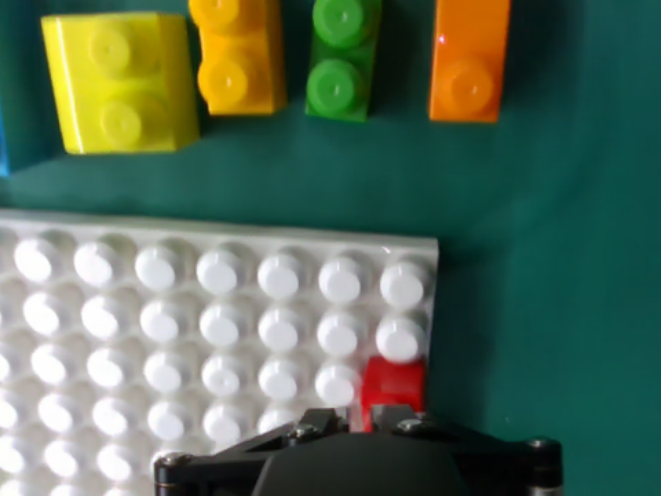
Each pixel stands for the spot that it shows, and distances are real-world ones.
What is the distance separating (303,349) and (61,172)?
16.9 cm

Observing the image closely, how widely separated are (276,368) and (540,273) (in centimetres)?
15.8

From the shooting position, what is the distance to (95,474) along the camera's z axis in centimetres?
37.9

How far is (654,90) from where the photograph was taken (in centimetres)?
31.0

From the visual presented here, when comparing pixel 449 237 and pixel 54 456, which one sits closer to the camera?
pixel 449 237

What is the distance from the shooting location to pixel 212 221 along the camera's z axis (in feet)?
1.183

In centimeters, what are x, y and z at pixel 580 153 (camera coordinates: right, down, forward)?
(13.2, -5.0, 32.5)

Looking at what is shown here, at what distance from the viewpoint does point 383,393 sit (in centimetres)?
31.1

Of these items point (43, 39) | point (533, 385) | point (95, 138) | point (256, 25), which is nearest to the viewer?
point (256, 25)

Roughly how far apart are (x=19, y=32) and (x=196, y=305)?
0.163m

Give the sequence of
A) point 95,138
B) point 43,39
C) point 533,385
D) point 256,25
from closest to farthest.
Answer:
point 256,25 < point 95,138 < point 43,39 < point 533,385

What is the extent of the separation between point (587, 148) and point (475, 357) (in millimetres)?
137

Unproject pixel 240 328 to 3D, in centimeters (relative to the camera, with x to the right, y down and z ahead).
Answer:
(-4.8, 4.3, 33.6)

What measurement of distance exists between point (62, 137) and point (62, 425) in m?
0.164

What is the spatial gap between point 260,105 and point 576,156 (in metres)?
0.167

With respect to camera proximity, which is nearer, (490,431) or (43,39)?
(43,39)

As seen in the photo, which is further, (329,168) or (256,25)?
(329,168)

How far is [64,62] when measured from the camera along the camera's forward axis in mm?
301

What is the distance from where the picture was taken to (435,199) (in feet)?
1.120

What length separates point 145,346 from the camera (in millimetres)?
354

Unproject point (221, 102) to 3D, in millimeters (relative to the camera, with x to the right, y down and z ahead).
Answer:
(-48, -64, 280)

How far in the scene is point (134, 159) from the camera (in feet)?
1.159

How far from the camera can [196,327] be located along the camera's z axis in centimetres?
34.6
